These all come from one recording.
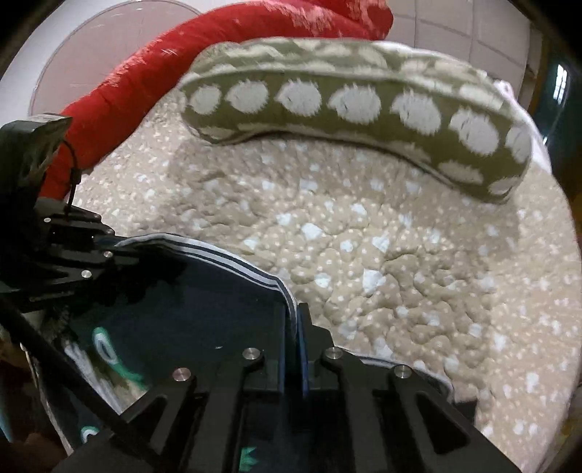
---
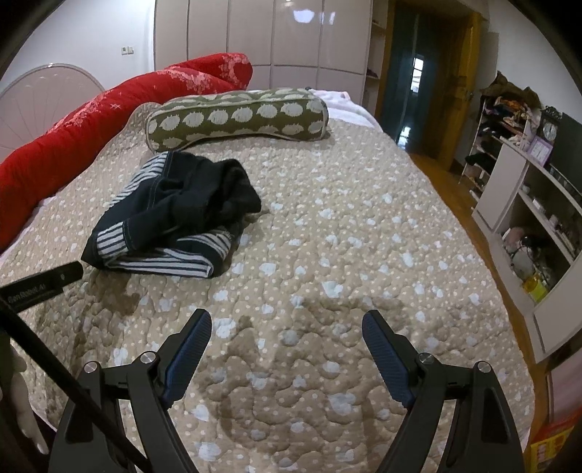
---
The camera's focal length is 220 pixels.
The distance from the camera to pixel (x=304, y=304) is 173 millimeters.
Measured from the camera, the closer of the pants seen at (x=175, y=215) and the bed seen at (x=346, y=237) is the pants.
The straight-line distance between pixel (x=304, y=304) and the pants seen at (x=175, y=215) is 126 millimeters.
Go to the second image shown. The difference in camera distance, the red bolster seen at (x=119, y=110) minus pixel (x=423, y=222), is 164 millimeters.
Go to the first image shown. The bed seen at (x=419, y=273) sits 136 millimeters from the camera.
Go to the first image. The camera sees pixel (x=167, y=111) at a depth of 336 millimeters.
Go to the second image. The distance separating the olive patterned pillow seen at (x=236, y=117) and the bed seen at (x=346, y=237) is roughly 333 millimeters.
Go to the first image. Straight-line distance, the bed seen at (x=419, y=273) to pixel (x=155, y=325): 195 millimeters.
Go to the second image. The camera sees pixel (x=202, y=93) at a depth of 735 millimeters.
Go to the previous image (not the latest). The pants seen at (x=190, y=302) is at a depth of 148 millimeters.
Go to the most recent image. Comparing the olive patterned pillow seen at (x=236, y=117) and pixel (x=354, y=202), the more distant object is the olive patterned pillow seen at (x=236, y=117).
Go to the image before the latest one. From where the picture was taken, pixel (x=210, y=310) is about 144 millimeters away.
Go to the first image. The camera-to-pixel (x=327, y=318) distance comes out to 134 millimeters.
